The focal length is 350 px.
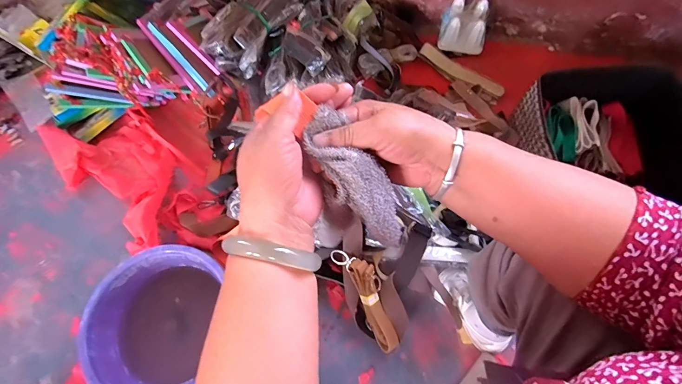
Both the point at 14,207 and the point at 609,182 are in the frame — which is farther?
the point at 14,207

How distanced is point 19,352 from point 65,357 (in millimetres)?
107

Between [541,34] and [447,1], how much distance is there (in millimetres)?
291

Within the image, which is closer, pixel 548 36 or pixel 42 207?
pixel 42 207

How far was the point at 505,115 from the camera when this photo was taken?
940 millimetres

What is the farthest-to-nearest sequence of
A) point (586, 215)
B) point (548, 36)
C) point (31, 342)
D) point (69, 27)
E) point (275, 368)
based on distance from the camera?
point (548, 36) → point (69, 27) → point (31, 342) → point (586, 215) → point (275, 368)

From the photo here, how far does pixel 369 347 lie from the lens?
0.731 m

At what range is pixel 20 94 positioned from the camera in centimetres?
103.0

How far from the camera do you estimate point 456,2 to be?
944 mm

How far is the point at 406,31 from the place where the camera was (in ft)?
3.330

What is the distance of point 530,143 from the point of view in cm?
78.1

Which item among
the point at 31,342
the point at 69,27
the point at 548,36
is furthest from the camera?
the point at 548,36

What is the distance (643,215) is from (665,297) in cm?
6.0

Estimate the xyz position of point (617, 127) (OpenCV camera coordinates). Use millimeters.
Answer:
(708, -166, 892)

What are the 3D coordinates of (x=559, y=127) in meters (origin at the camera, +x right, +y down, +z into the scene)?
(0.522, -0.155, 0.834)

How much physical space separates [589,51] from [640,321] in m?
1.041

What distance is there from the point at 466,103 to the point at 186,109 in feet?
2.519

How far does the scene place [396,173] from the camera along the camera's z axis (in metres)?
0.306

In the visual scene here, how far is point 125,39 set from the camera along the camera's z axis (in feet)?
2.719

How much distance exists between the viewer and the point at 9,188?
36.04 inches

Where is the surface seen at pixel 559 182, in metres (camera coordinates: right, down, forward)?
(0.174, -0.008, 0.277)

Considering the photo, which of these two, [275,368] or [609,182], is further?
[609,182]

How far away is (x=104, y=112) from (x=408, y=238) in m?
0.886
